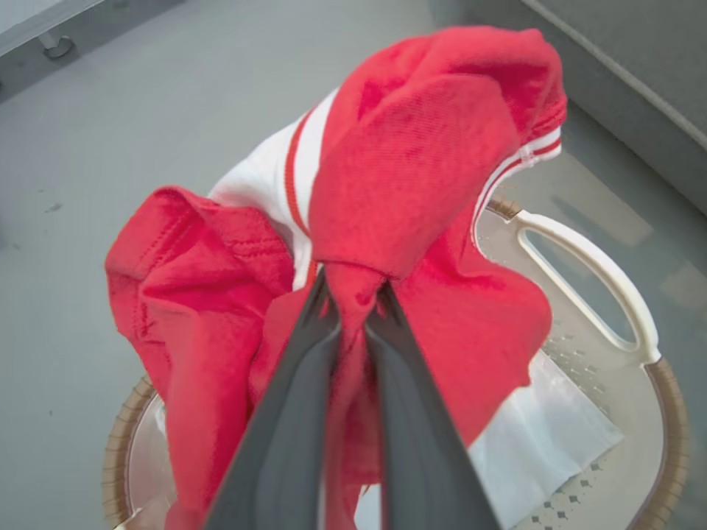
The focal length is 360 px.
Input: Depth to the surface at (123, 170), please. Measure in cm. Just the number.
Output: 38.9
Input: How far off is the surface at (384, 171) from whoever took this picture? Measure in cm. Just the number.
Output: 8.0
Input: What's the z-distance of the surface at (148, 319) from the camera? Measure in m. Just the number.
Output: 0.116
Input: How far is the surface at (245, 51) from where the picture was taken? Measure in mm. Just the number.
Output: 443
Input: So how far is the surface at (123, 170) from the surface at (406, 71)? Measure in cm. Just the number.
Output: 41.3
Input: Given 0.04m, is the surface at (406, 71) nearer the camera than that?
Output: no
